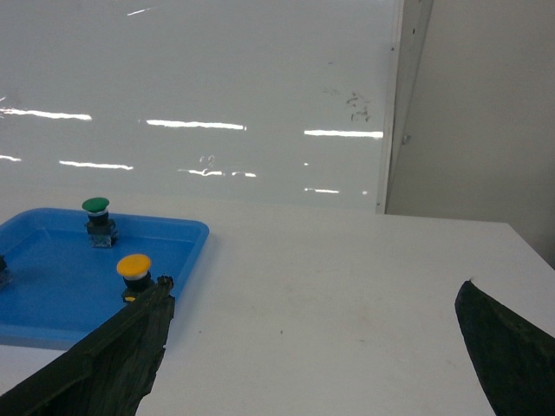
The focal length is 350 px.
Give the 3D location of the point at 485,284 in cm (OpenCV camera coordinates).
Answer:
(32.1, 11.3, 54.7)

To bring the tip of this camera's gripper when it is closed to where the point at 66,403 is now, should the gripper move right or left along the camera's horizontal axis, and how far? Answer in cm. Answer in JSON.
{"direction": "left", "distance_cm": 4.6}

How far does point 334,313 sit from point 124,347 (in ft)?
1.416

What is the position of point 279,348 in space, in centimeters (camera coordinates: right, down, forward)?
(-0.4, 16.5, 42.2)

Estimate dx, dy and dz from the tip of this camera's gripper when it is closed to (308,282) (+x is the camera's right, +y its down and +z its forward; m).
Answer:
(0.029, 0.081, 0.427)

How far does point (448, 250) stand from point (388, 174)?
0.643 feet

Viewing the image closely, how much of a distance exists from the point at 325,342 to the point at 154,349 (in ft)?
1.240

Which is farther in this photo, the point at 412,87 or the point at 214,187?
the point at 214,187

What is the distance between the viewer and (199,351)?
0.411 m

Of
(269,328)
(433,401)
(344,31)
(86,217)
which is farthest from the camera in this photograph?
(344,31)

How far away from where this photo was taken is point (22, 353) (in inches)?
15.44

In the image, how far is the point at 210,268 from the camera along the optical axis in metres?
0.538

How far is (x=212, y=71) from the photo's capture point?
0.705 metres

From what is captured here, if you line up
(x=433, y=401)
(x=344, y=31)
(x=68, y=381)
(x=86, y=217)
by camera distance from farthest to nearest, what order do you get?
(x=344, y=31)
(x=86, y=217)
(x=433, y=401)
(x=68, y=381)

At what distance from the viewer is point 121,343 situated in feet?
0.240

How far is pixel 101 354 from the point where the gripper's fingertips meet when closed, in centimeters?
5.6

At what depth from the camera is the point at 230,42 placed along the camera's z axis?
27.32 inches

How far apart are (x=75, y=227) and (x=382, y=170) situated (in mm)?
590

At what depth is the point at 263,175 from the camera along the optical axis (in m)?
0.736

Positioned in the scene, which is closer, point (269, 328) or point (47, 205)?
point (269, 328)

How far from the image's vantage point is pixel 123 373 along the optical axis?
0.075 metres

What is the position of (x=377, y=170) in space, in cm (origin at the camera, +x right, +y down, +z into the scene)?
(19.8, -9.2, 72.7)

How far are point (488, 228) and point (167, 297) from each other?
2.455 ft

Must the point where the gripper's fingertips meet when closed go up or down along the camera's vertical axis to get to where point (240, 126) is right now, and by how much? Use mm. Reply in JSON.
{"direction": "up", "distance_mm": 204}

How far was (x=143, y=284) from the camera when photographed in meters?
0.421

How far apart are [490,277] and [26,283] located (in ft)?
2.295
